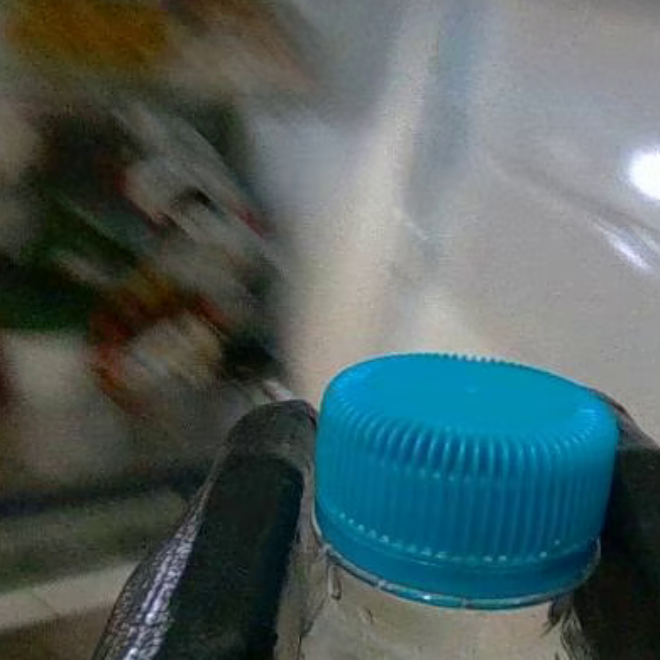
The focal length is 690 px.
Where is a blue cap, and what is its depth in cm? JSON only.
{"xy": [464, 469], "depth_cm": 5.9}
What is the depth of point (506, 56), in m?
0.345
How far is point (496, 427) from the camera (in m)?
0.062
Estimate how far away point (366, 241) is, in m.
0.495
